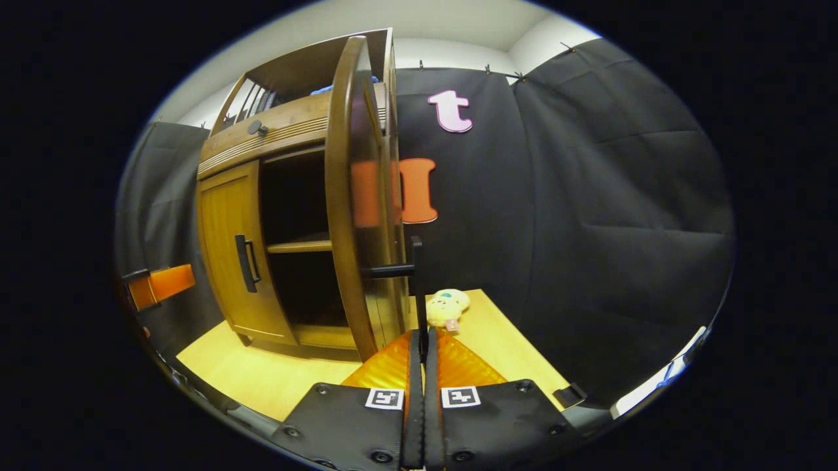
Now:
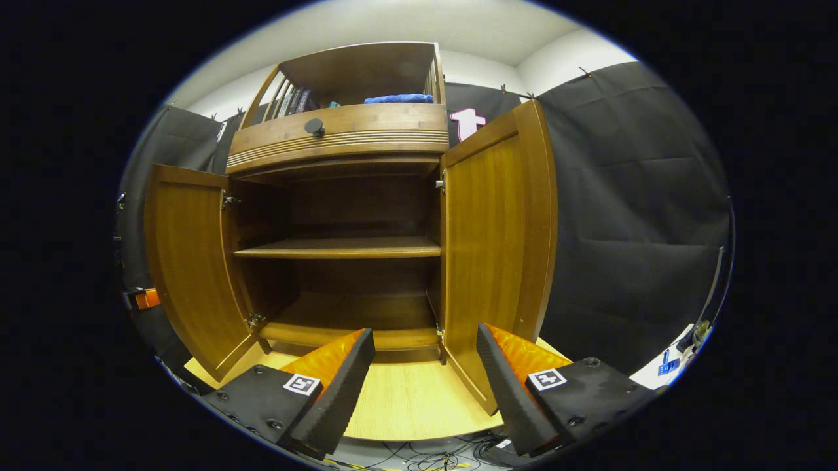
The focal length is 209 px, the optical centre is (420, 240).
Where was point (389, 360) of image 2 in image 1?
[356, 359]
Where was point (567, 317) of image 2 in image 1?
[569, 315]
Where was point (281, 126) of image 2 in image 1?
[235, 130]
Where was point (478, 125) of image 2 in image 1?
[457, 107]
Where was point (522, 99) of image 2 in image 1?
[508, 79]
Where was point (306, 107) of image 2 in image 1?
[272, 108]
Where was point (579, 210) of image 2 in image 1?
[579, 193]
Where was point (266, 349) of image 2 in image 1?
[246, 342]
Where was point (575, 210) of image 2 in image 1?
[574, 192]
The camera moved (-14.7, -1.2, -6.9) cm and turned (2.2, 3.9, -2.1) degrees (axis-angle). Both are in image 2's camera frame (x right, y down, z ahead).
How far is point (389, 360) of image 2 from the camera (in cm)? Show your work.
In image 1: (356, 359)
Lens distortion: too large to triangulate
Depth: about 55.9 cm
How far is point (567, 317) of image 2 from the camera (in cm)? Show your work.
In image 1: (569, 315)
Lens distortion: too large to triangulate
Depth: about 86.1 cm
